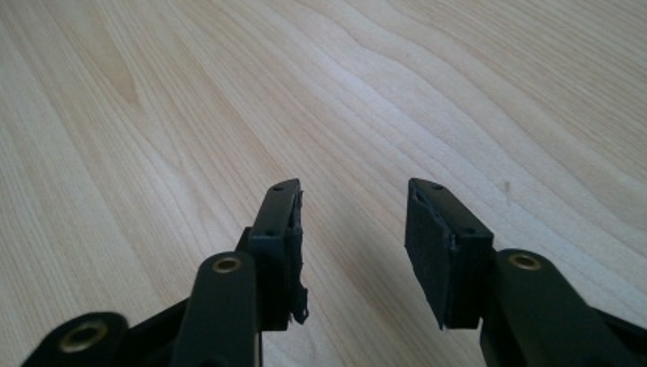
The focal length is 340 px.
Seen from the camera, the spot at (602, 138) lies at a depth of 13.8 cm.
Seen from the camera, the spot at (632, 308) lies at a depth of 11.9 cm.
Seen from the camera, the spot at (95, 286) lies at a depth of 14.9 cm.
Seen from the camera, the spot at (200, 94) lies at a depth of 17.4 cm.
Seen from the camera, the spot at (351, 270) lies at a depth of 13.6 cm.
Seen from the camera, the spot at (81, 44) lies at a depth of 19.9 cm.
